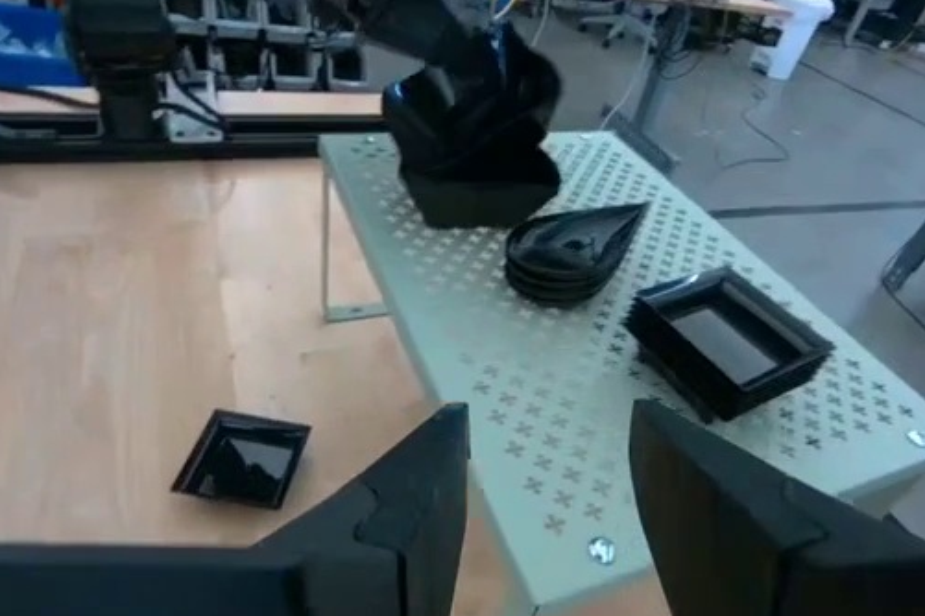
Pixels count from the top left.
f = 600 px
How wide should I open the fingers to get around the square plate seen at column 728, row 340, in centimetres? Somewhere near 6.3 centimetres.
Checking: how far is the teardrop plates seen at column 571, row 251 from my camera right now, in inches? 11.5 inches from the camera.
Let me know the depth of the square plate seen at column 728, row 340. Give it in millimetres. Roughly 244 millimetres.
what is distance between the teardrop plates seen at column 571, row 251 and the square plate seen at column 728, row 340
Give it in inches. That's roughly 3.4 inches.
